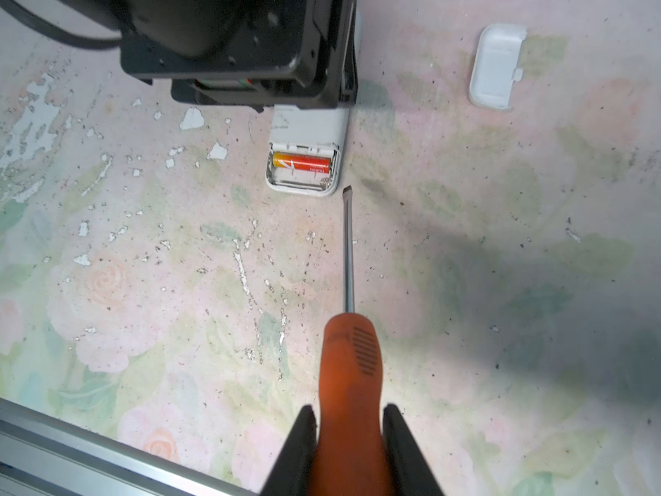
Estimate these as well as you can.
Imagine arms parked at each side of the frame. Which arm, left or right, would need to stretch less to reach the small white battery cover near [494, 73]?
right
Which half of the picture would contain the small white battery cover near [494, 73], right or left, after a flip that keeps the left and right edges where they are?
right
